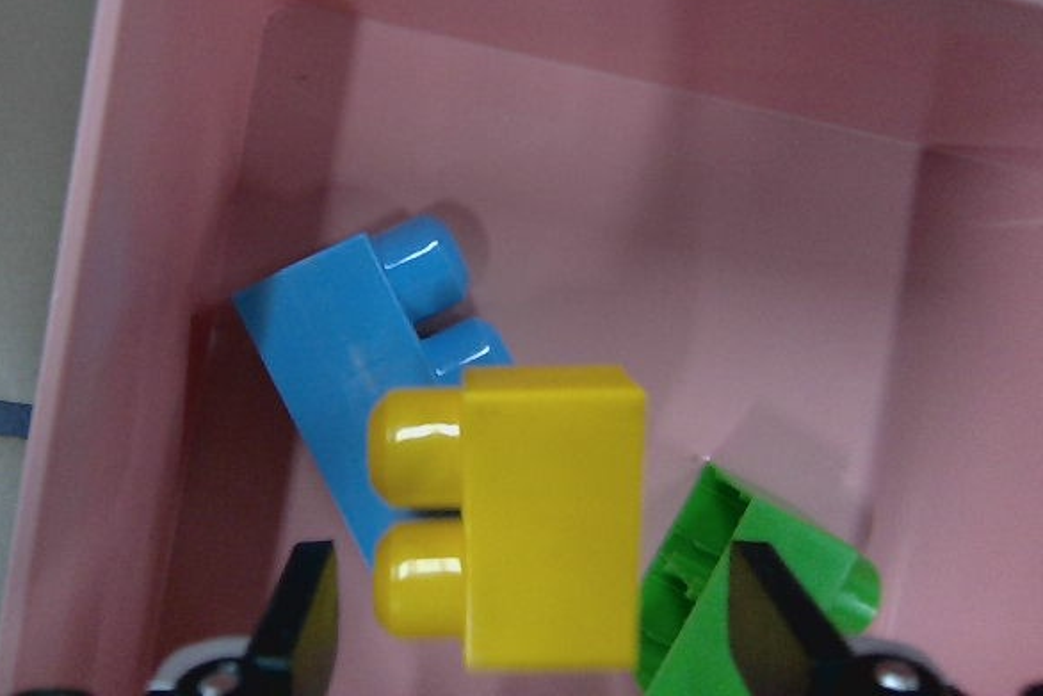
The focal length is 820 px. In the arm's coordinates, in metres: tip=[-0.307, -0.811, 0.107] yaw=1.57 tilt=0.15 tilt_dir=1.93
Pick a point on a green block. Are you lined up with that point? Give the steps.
Green block: at (684, 650)
Going straight down, the gripper lands at: (541, 567)
Offset right in the image ≈ 0.055 m
Offset up in the image ≈ -0.055 m
Image right, in the arm's axes = (cos(yaw), sin(yaw)) = (cos(1.57), sin(1.57)) = (0.001, 1.000)
Image up, in the arm's axes = (-sin(yaw), cos(yaw)) = (-1.000, 0.001)
Move = offset right × image right + offset up × image up = 0.055 × (0.001, 1.000) + (-0.055) × (-1.000, 0.001) = (0.055, 0.055) m
Target = tip + move = (-0.307, -0.811) + (0.055, 0.055) = (-0.252, -0.756) m
Length of the move = √(0.055² + 0.055²) = 0.078 m
Lined up (within 0.02 m)? 0.078 ≥ 0.02, so no
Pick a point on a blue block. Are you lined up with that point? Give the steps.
Blue block: at (333, 321)
Going straight down, the gripper lands at: (541, 567)
Offset right in the image ≈ -0.041 m
Offset up in the image ≈ 0.042 m
Image right, in the arm's axes = (cos(yaw), sin(yaw)) = (cos(1.57), sin(1.57)) = (0.001, 1.000)
Image up, in the arm's axes = (-sin(yaw), cos(yaw)) = (-1.000, 0.001)
Move = offset right × image right + offset up × image up = -0.041 × (0.001, 1.000) + 0.042 × (-1.000, 0.001) = (-0.042, -0.041) m
Target = tip + move = (-0.307, -0.811) + (-0.042, -0.041) = (-0.349, -0.852) m
Length of the move = √((-0.042)² + (-0.041)²) = 0.059 m
Lined up (within 0.02 m)? 0.059 ≥ 0.02, so no
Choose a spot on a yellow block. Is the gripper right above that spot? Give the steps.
Yellow block: at (527, 447)
Going straight down, the gripper lands at: (541, 567)
Offset right in the image ≈ -0.003 m
Offset up in the image ≈ 0.025 m
Image right, in the arm's axes = (cos(yaw), sin(yaw)) = (cos(1.57), sin(1.57)) = (0.001, 1.000)
Image up, in the arm's axes = (-sin(yaw), cos(yaw)) = (-1.000, 0.001)
Move = offset right × image right + offset up × image up = -0.003 × (0.001, 1.000) + 0.025 × (-1.000, 0.001) = (-0.025, -0.003) m
Target = tip + move = (-0.307, -0.811) + (-0.025, -0.003) = (-0.332, -0.814) m
Length of the move = √((-0.025)² + (-0.003)²) = 0.025 m
Lined up (within 0.02 m)? 0.025 ≥ 0.02, so no
